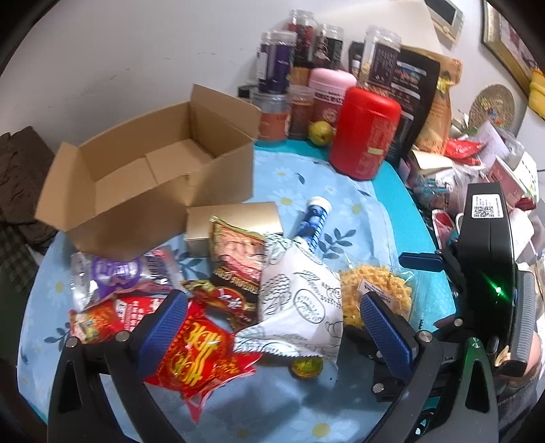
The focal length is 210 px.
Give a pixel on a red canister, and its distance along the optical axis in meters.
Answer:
(363,133), 0.274 meters

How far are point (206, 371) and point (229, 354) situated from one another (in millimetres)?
24

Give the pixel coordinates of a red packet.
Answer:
(198, 348)

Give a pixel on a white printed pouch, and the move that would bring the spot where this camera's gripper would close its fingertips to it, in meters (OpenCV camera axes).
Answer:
[300, 303], offset (0.018, 0.010, -0.008)

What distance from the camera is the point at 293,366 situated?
14.8cm

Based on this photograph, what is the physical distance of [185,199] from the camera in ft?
0.68

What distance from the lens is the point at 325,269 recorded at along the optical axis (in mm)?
160

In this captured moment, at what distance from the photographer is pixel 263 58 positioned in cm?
25.6

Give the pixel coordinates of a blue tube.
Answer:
(315, 222)

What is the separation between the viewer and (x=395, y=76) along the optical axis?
0.27m

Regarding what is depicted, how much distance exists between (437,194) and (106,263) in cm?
47.3

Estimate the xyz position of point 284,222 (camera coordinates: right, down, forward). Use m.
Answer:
(0.016, -0.010, 0.262)

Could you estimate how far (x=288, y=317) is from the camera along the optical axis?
0.12 meters

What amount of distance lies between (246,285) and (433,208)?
1.198 feet

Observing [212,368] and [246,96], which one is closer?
[212,368]

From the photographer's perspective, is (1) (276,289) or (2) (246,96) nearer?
(1) (276,289)

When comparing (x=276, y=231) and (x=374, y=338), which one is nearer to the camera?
(x=374, y=338)

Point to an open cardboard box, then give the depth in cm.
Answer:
(143, 170), 30.9 cm

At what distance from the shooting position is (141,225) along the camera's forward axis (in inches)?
7.45

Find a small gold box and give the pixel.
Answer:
(235, 222)

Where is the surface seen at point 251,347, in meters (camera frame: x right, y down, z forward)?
(-0.012, 0.070, 0.111)

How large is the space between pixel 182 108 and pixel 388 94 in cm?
36.9

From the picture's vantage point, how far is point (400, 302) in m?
0.16
